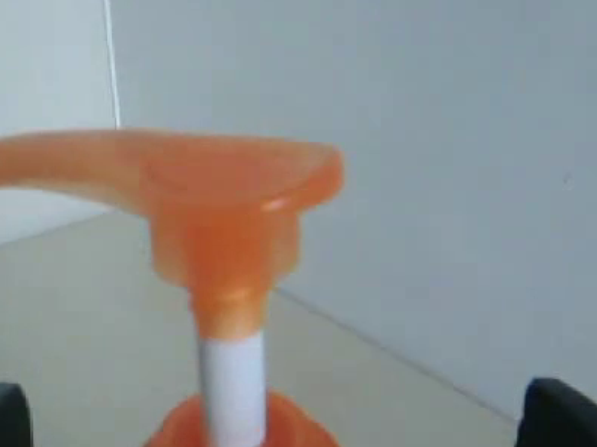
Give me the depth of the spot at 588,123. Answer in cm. I'd estimate 40.0 cm.
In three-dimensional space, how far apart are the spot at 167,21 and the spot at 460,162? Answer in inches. Estimated: 13.1 in.
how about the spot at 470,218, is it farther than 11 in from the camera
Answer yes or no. Yes
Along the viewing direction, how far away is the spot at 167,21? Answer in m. The spot at 167,21 sits about 0.675 m away.
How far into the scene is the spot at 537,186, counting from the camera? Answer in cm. The depth is 43.4 cm.
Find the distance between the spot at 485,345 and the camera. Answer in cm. About 49.6 cm.
